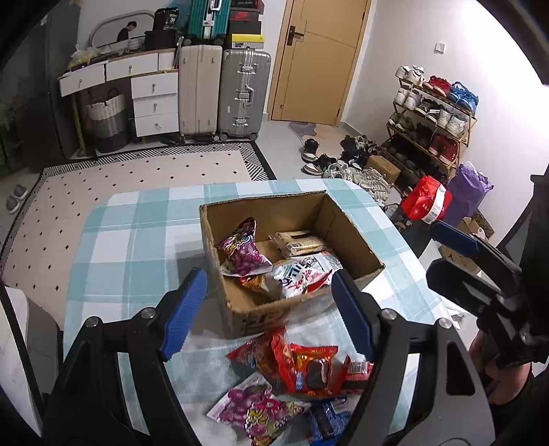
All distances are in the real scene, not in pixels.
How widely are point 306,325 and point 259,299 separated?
92 millimetres

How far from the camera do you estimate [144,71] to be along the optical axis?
110.3 centimetres

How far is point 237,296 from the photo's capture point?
333mm

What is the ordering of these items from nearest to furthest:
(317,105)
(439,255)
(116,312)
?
(116,312) < (439,255) < (317,105)

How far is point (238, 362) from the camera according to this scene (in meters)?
0.26

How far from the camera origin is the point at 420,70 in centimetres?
116.7

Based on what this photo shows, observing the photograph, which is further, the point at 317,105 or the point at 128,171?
the point at 317,105

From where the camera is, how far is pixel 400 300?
0.37 m

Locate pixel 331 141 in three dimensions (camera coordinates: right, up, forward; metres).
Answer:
(0.685, 0.821, 2.184)

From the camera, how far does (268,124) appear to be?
2.30m

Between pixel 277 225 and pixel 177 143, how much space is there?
1.72 meters

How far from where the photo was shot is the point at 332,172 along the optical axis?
1.50 meters

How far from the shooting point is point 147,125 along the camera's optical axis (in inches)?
58.58

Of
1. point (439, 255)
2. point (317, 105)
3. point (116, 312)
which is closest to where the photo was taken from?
point (116, 312)

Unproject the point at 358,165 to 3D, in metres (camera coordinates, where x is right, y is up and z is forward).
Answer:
(0.802, 0.452, 1.750)

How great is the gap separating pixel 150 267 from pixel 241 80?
1.65 metres

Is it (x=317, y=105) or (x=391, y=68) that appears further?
(x=317, y=105)

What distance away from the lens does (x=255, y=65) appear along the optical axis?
139.2 cm

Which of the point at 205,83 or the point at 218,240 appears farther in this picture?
the point at 205,83

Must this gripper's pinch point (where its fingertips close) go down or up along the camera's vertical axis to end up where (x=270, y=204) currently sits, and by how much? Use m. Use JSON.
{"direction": "up", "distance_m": 0.053}

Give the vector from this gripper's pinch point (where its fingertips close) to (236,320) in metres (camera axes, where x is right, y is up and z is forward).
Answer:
(-0.037, -0.084, 0.086)

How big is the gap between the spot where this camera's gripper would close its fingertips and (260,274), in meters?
0.20

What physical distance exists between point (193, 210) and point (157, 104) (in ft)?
4.89

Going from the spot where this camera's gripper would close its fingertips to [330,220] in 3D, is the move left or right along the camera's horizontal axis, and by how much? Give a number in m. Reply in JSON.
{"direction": "right", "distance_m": 0.114}

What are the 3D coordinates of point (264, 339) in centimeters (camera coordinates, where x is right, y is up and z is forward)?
(-0.7, -15.4, 22.9)

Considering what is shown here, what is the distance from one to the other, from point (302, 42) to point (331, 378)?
8.426 feet
